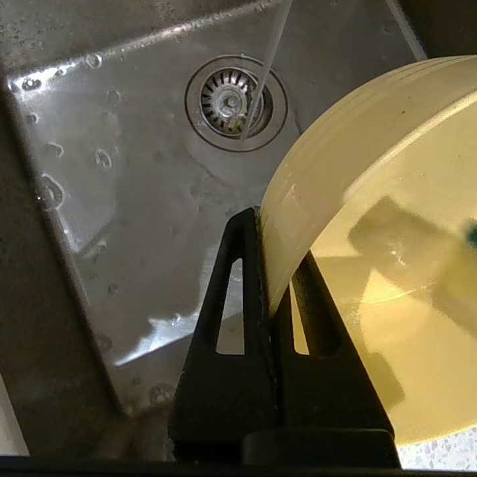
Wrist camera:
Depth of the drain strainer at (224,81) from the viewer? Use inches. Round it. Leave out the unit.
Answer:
20
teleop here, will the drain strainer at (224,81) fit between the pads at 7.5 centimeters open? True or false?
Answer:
False.
